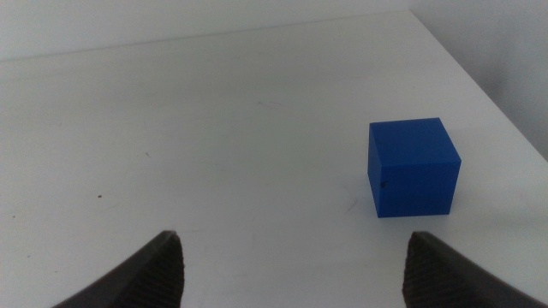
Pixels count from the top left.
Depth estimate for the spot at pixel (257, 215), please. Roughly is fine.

Roughly 30 centimeters

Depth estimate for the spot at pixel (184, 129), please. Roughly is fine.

Roughly 41 centimeters

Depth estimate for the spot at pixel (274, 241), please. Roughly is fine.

Roughly 28 centimeters

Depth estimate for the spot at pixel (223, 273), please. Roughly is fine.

Roughly 27 centimeters

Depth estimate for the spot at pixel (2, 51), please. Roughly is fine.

Roughly 62 centimeters

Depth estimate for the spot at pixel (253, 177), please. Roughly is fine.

Roughly 34 centimeters

